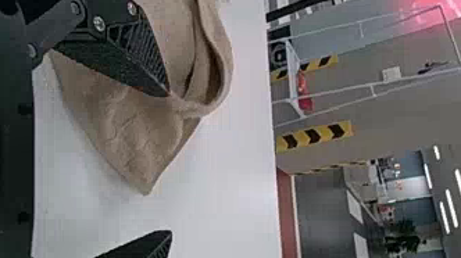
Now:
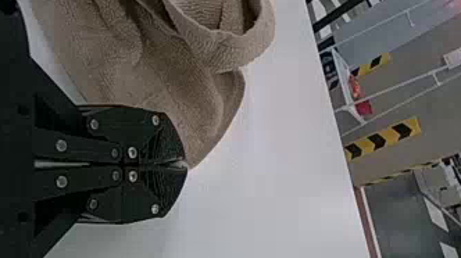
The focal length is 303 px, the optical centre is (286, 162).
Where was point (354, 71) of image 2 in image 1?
[304, 65]
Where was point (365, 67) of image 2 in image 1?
[314, 64]
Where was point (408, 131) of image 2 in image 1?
[342, 132]
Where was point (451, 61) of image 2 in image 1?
[388, 77]
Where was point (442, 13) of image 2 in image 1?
[389, 30]
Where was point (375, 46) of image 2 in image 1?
[327, 45]
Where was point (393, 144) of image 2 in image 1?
[326, 142]
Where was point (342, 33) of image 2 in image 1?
[298, 26]
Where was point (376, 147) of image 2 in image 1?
[311, 142]
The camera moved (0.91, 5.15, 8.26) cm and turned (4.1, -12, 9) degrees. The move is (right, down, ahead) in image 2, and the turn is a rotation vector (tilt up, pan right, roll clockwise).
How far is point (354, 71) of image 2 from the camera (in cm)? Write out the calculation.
Match in image 1: (304, 65)
Lens distortion: small
With the camera's turn undone = (304, 65) rotated by (-4.1, 12, -9) degrees = (354, 79)
Disparity in y = 79 − 71 = 8 px, too small to triangulate
Estimated depth ≈ 250.7 cm
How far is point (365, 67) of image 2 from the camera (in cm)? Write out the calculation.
Match in image 1: (314, 64)
Lens distortion: small
With the camera's turn undone = (314, 64) rotated by (-4.1, 12, -9) degrees = (364, 76)
Disparity in y = 76 − 67 = 9 px, too small to triangulate
Estimated depth ≈ 244.1 cm
